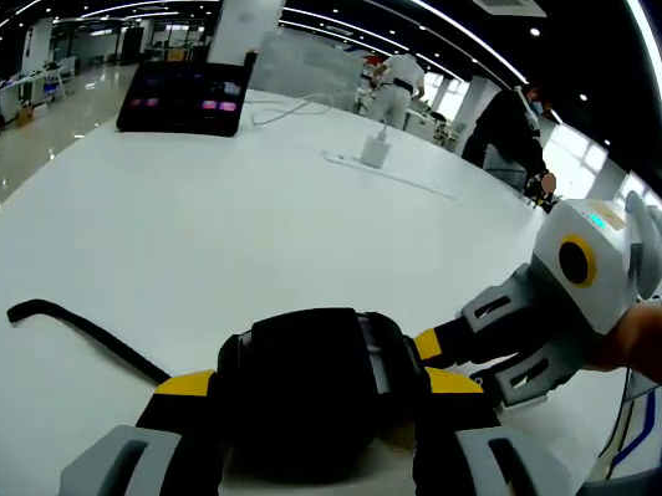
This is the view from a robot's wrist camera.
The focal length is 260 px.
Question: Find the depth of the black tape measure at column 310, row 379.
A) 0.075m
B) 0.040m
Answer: A

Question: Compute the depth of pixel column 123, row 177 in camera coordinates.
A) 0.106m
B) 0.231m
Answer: B

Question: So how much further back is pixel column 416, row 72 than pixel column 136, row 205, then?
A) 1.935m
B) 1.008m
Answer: A

